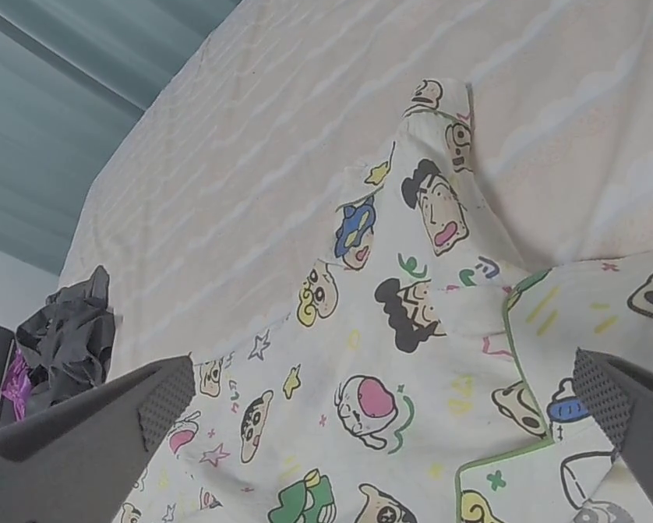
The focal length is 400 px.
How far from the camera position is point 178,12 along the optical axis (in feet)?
3.996

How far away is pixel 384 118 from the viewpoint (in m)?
0.316

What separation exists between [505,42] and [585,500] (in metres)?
0.274

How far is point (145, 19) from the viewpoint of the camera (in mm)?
1221

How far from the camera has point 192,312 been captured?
448mm

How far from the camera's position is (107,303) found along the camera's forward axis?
0.708 m

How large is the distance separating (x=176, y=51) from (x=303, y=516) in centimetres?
154.4

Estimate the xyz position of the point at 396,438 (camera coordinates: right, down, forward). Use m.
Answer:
(0.034, 0.093, 0.208)

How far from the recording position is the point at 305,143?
1.295ft

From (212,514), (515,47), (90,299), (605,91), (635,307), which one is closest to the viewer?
(635,307)

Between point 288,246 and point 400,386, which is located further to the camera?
point 288,246

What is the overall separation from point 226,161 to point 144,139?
0.653 m

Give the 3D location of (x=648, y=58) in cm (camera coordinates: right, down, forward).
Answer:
(17.0, -9.9, 15.3)

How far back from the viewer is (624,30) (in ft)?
0.561

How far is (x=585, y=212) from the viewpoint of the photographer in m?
0.173

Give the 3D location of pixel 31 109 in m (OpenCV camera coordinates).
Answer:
(-1.312, -0.582, 1.478)

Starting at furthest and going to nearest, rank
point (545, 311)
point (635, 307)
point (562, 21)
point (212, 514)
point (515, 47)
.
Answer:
point (212, 514) → point (515, 47) → point (562, 21) → point (545, 311) → point (635, 307)

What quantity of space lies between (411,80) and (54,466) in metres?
0.327

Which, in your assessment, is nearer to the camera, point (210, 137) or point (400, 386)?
point (400, 386)

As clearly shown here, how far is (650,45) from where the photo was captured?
15.3 cm

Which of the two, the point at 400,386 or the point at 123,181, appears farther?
the point at 123,181

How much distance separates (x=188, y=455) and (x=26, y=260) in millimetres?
2691

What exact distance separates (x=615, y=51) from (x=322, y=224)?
0.246 meters
